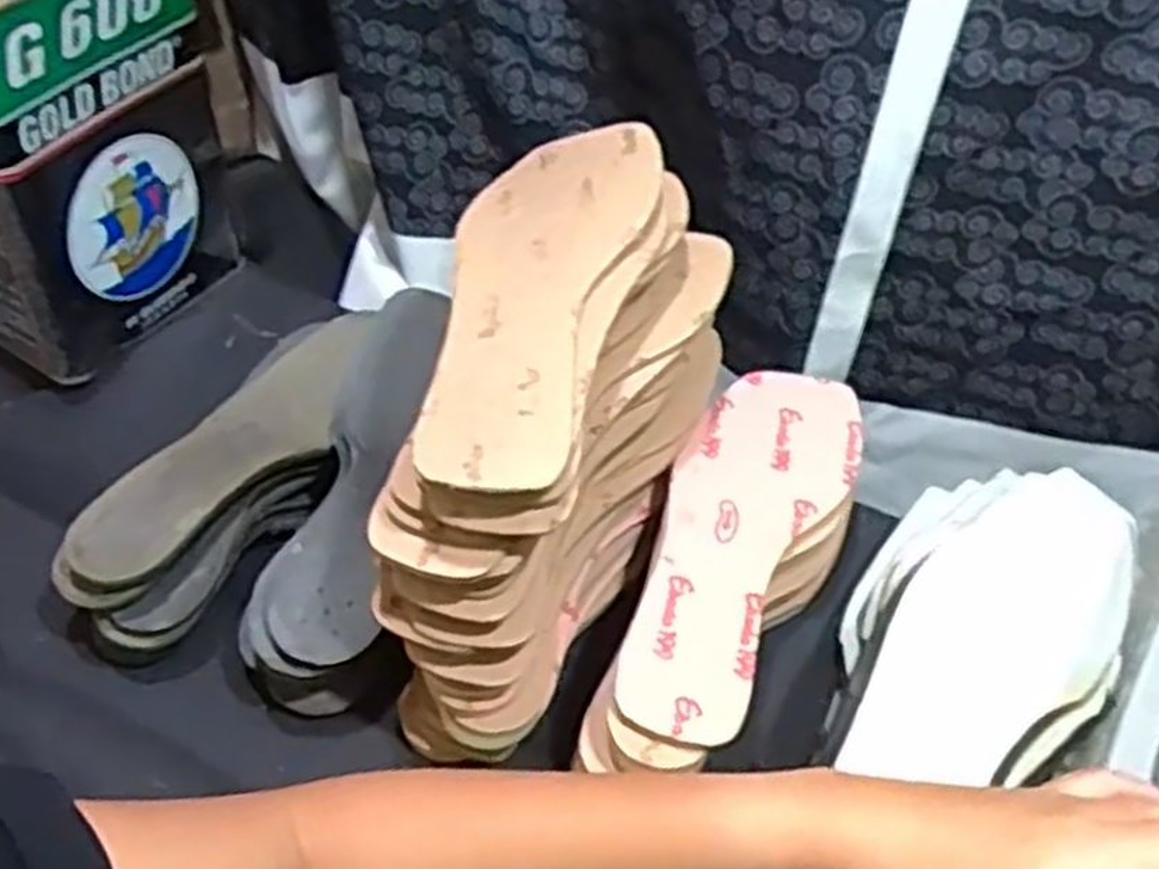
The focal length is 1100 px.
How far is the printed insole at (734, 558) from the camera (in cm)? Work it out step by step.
Edge pixels: (796, 374), (684, 747)
True size ≈ 19.6 cm
Size in the image = √((796 - 684)² + (747 - 374)²) = 389 px
Depth = focal length · true size / size in the image = 1100 · 19.6 / 389 = 55.4 cm
